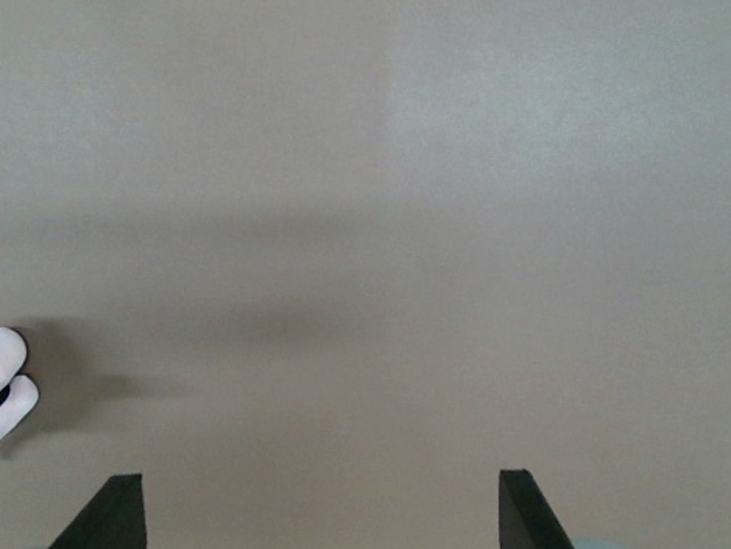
Operator: What is the distance between the camera and point x=560, y=265? Roughly is fine.
Robot: From where the picture was taken, point x=560, y=265 is about 0.55 m away.
Operator: what depth is point x=321, y=64 at
Roughly is fine.
Robot: The camera sees point x=321, y=64 at a depth of 0.54 m.
Operator: How far off is point x=593, y=95 from whoever took this picture? Roughly is fine.
Robot: The camera is separated from point x=593, y=95 by 0.52 m.
Operator: Find the distance between point x=625, y=14 and the camera. Roughly is fine.
Robot: The estimated depth of point x=625, y=14 from the camera is 0.51 m.
Operator: Give me the depth of point x=148, y=449. Roughly is fine.
Robot: The camera is separated from point x=148, y=449 by 0.63 m.
Operator: Estimate the distance between the camera and point x=617, y=468. Roughly is fine.
Robot: The distance from the camera to point x=617, y=468 is 0.59 m.
